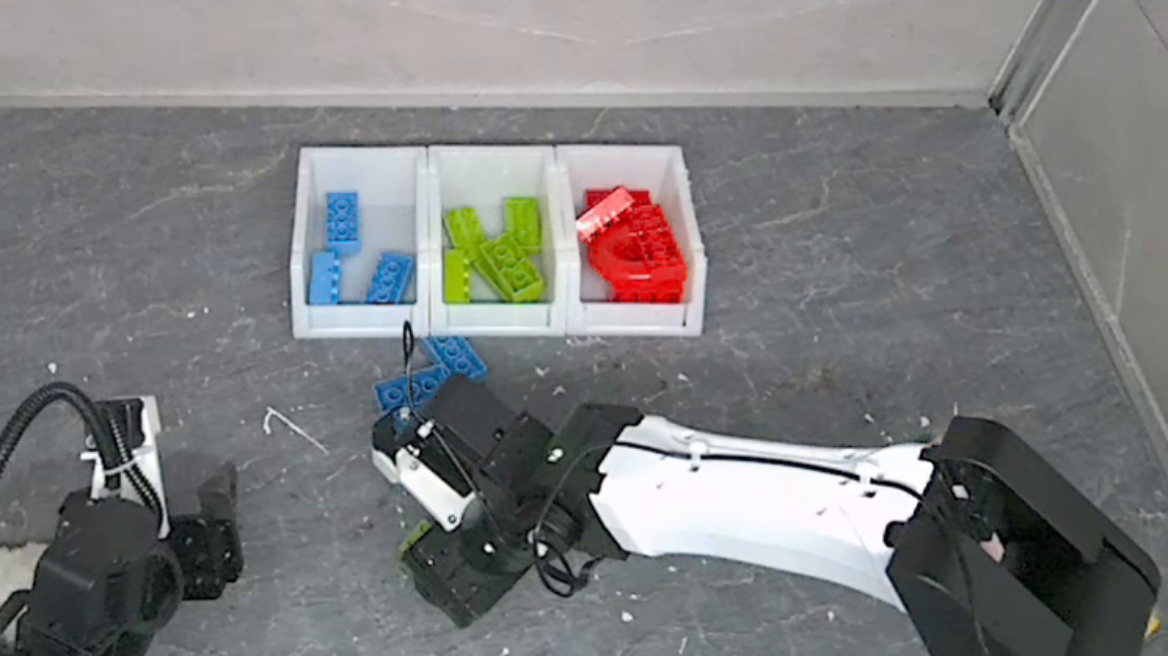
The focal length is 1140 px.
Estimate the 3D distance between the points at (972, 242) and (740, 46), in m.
0.301
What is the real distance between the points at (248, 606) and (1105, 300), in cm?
87.6
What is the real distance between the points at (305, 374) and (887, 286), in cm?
55.7
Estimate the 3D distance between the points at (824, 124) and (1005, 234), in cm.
20.6
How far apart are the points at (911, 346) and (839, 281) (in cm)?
8.7
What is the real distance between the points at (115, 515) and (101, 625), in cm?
5.9
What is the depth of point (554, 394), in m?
1.009
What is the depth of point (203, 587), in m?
0.756
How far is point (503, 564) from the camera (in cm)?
76.7
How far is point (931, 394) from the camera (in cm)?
101.3
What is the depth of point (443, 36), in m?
1.211
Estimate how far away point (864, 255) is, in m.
1.114
